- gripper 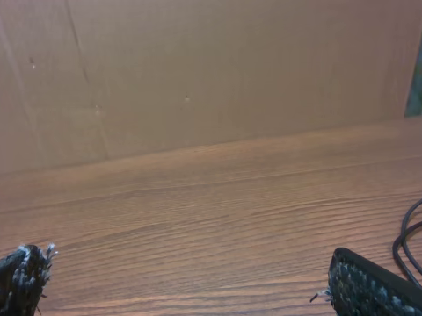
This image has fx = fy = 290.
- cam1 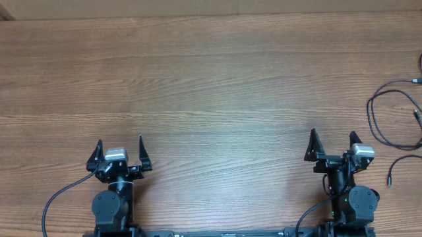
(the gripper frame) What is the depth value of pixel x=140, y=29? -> 53.2 centimetres.
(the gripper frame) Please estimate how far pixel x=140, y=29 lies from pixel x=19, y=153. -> 38.3 centimetres.
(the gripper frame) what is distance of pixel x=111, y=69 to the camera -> 55.7 centimetres.
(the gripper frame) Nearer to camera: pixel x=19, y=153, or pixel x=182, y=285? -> Pixel x=182, y=285.
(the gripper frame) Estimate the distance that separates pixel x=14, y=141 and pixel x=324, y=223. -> 63.0 centimetres.
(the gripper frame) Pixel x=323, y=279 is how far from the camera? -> 30.1 centimetres.
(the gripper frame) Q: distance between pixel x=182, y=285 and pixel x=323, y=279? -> 14.8 centimetres.
